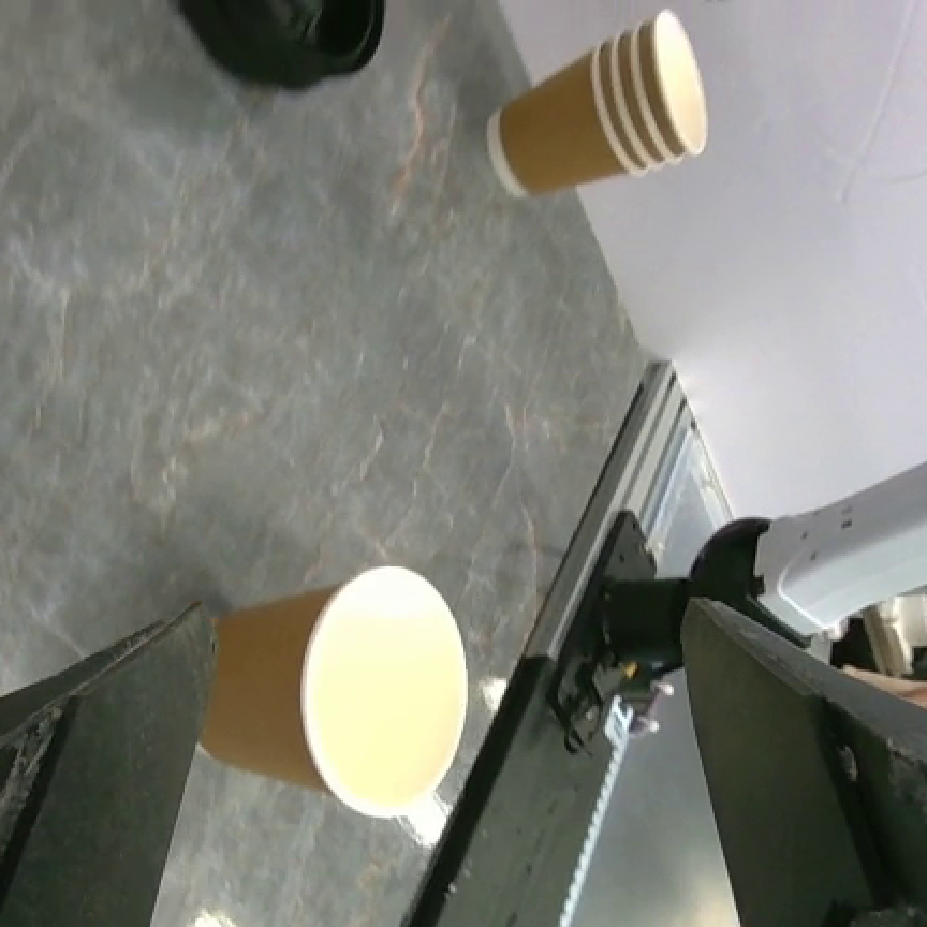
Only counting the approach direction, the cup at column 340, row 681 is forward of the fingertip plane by 5.8 cm.
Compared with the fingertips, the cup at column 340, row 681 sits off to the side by 3.7 cm to the left.
